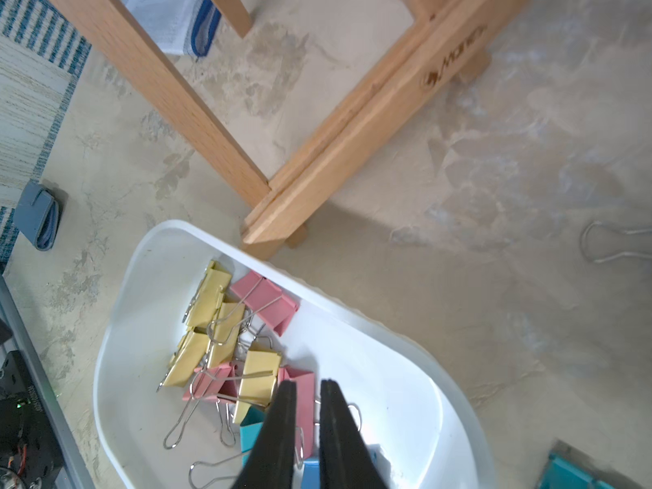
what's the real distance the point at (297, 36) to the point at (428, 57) Looks like 0.165 m.
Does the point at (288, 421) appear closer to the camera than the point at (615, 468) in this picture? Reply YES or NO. YES
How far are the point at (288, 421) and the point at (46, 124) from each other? I get 0.680 m.
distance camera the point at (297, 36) About 0.250 m.
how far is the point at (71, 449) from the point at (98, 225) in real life roughly 0.256 m
